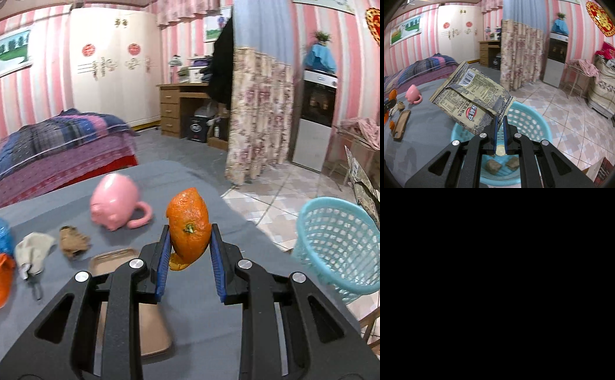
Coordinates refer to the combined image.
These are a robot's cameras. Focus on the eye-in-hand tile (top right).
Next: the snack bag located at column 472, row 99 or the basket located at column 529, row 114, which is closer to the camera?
the snack bag
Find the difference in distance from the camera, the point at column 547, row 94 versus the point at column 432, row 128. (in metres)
1.07 m
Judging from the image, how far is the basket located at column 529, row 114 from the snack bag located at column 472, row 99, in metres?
0.20 m
